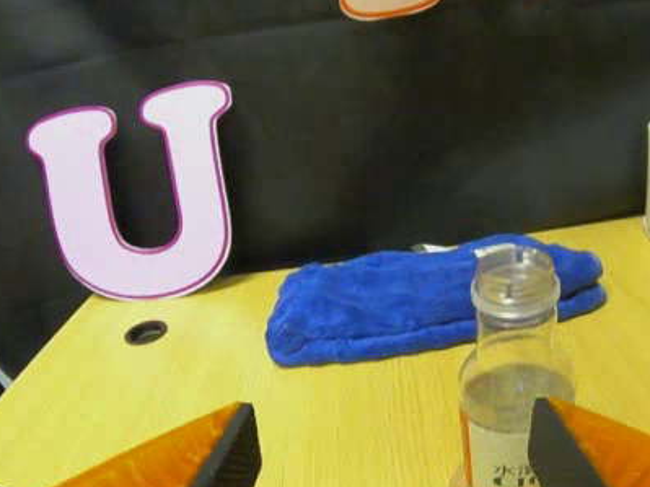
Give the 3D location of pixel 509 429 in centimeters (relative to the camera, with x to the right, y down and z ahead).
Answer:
(8.0, 9.8, 21.3)

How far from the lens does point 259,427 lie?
0.388 m

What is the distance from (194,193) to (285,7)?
0.862 ft

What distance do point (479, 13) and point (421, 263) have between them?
32.7 cm

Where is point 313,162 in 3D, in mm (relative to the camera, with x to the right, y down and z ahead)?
(-14, -109, 610)

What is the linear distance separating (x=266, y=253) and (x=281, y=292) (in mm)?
141

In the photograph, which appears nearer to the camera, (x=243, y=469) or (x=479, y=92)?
(x=243, y=469)

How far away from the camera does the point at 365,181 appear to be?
622 mm

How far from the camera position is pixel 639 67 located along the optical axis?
1.701 ft

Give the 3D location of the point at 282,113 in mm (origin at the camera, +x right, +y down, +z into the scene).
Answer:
(-51, -168, 581)

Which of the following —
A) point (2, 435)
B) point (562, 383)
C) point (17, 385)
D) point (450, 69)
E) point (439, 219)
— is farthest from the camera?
point (439, 219)

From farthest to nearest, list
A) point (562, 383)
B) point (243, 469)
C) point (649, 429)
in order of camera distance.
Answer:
1. point (649, 429)
2. point (562, 383)
3. point (243, 469)

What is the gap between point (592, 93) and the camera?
21.58 inches

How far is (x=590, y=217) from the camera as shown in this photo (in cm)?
62.5

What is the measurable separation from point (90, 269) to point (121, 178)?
0.472 feet

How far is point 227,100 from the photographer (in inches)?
22.41

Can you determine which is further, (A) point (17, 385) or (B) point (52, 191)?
(B) point (52, 191)

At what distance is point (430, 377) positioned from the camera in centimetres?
41.3

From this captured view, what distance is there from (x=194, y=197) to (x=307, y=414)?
326mm

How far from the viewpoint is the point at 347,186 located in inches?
24.62

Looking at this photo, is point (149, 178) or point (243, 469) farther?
point (149, 178)

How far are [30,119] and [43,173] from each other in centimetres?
8.1

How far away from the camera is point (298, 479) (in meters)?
0.327
